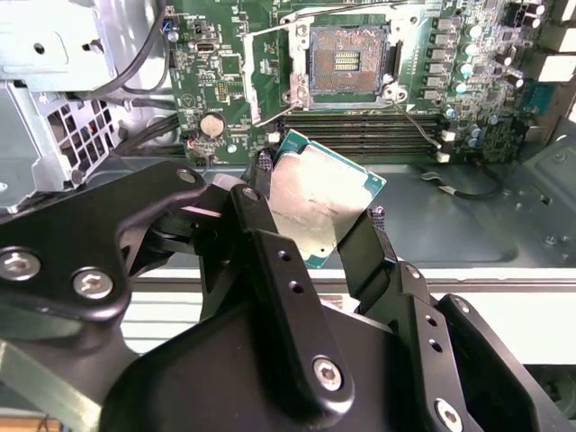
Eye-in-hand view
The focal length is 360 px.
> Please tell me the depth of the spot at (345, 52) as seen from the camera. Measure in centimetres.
Approx. 27.4 centimetres.
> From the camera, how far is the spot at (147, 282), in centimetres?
Approx. 21.6 centimetres.
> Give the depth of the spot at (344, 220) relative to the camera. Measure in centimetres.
Approx. 15.4 centimetres.
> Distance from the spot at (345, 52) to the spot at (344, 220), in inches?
Approx. 6.9 inches.
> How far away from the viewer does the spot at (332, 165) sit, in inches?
Approx. 5.7 inches.
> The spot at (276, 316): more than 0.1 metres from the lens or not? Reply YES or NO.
NO.
